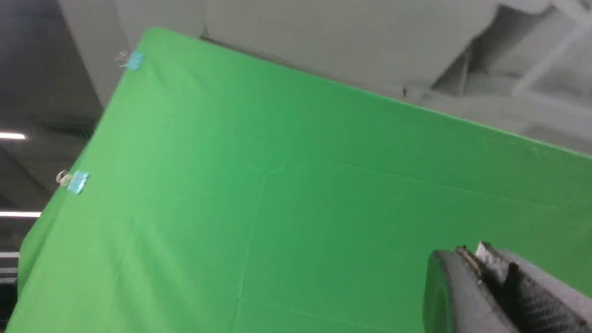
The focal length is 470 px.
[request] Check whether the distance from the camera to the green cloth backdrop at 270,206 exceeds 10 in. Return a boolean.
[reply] True
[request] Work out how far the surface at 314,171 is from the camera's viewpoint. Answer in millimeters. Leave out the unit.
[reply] 567
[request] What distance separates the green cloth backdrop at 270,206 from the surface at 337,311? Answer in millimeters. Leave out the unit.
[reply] 140
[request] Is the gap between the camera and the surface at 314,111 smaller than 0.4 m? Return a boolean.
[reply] False
